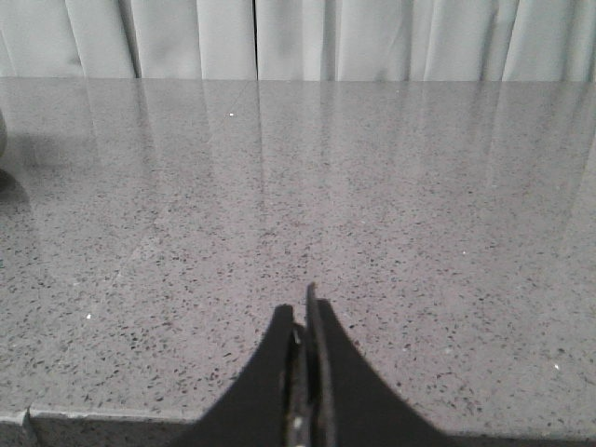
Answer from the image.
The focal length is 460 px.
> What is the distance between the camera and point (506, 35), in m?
Approximately 0.696m.
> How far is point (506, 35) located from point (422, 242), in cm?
Approximately 54.0cm.
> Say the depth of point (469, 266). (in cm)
Approximately 27.8cm.
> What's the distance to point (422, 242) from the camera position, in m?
Approximately 0.303m.
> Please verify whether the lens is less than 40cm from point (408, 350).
Yes.
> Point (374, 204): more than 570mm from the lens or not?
No.
